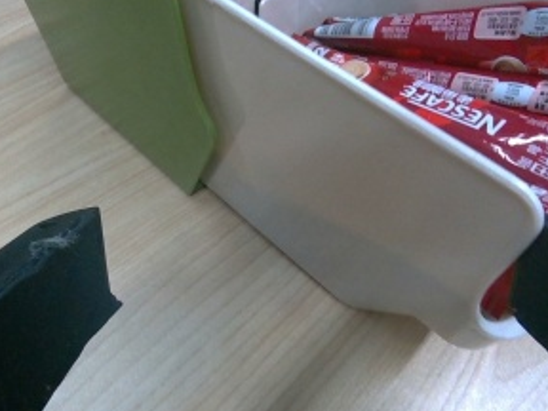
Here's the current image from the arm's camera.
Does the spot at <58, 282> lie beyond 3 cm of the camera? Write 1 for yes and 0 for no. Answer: 1
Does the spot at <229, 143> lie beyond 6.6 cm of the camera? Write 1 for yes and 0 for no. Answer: 1
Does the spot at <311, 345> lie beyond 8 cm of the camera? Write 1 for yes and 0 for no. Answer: 1
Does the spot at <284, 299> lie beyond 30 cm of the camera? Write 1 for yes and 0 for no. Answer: 0
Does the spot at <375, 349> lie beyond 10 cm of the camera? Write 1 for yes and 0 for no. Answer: 1
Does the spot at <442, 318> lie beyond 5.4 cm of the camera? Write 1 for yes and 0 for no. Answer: 1
